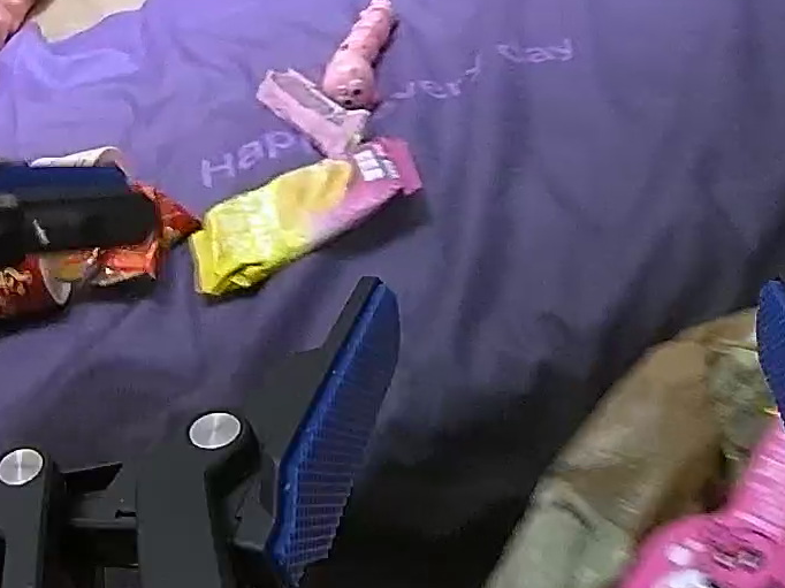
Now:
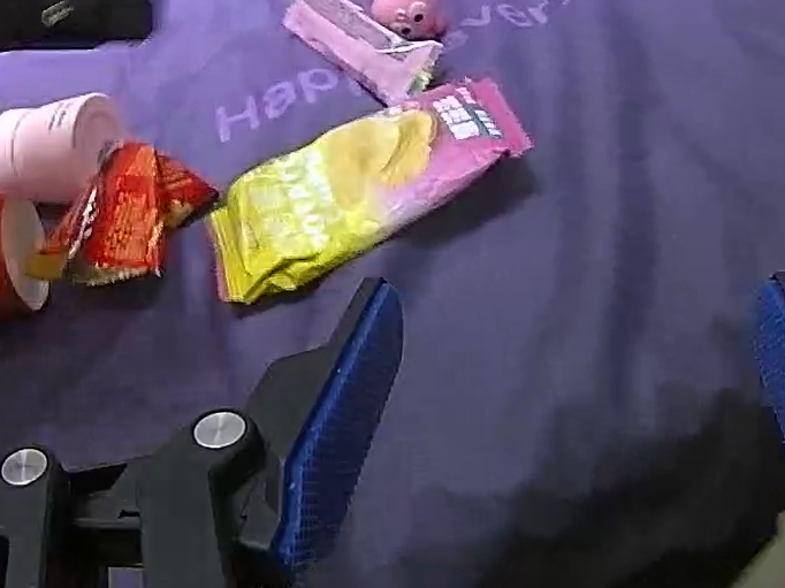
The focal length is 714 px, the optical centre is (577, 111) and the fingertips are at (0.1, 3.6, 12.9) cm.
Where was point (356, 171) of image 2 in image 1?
[295, 203]
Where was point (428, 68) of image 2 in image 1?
[360, 131]
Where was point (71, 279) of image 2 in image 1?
[88, 280]
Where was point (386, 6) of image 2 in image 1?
[331, 83]
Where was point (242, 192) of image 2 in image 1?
[214, 218]
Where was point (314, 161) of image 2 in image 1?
[268, 197]
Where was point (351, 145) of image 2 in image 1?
[294, 185]
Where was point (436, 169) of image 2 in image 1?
[350, 202]
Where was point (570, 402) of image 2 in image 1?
[424, 365]
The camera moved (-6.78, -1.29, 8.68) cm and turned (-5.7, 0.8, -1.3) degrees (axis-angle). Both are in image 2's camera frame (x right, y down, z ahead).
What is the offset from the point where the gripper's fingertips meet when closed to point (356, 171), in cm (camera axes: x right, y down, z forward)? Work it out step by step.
Same point in image 1: (295, 203)
Lens distortion: too large to triangulate
Depth: about 26.3 cm
Right of the camera: about -8.5 cm
Down from the camera: about 2.3 cm
Offset = (right, down, depth) - fingertips = (-8.5, 2.3, 26.3) - (0.1, 3.6, 12.9) = (-8.6, -1.3, 13.4) cm
Would closing now pinch that exact spot? no
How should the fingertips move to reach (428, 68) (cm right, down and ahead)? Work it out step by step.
Same point in image 1: (360, 131)
Lens distortion: too large to triangulate
Depth: about 33.1 cm
Right of the camera = (x - centre x) * depth / focal length = (428 - 577) * 33.1 / 714 = -6.9 cm
Down from the camera = (y - centre y) * depth / focal length = (68 - 111) * 33.1 / 714 = -2.0 cm
Offset = (right, down, depth) - fingertips = (-6.9, -2.0, 33.1) - (0.1, 3.6, 12.9) = (-7.0, -5.6, 20.2) cm
Would closing now pinch that exact spot? no
